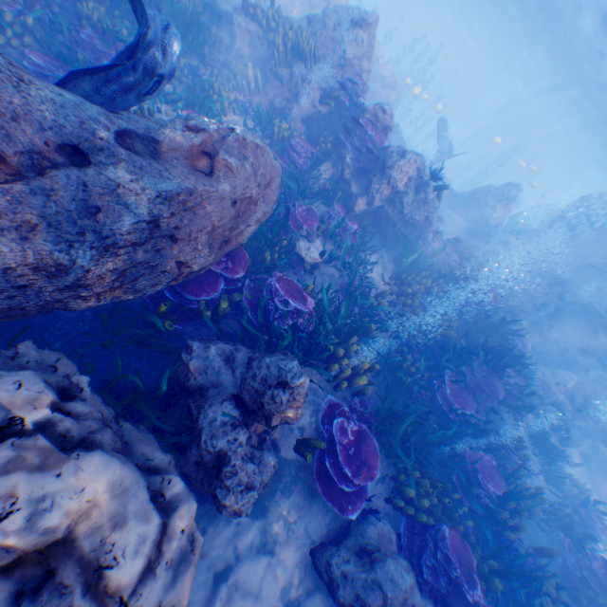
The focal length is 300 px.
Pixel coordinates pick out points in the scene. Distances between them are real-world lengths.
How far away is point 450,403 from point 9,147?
9.14 meters

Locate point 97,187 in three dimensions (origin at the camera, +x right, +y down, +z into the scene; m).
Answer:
(-2.35, -1.32, 3.46)

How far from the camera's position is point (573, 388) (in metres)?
13.4

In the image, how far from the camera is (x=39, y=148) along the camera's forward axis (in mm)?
3170

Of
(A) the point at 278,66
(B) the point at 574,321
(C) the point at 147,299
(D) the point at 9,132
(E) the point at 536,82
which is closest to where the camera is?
(D) the point at 9,132

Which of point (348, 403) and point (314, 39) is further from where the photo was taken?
point (314, 39)

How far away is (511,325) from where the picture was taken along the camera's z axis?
497 inches

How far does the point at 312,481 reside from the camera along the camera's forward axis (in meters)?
5.25

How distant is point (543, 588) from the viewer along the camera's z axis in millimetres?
6586

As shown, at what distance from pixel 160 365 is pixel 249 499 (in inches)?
91.5

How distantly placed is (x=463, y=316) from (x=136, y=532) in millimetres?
10217

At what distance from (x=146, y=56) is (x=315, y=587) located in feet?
27.1

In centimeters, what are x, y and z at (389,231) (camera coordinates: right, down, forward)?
(272, -227, 961)

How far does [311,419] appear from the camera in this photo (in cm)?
567

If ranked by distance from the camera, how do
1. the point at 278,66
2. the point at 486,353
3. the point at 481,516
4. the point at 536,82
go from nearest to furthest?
the point at 481,516 < the point at 486,353 < the point at 278,66 < the point at 536,82

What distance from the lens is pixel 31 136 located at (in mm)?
3119

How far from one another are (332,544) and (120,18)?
12.2m

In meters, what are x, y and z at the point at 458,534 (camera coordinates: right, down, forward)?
(2.91, 4.33, 5.69)

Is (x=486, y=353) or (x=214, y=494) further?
(x=486, y=353)

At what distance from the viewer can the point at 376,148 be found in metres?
9.49

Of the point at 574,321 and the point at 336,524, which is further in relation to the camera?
the point at 574,321

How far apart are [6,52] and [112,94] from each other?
457 centimetres

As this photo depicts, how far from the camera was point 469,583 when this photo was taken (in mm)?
5102
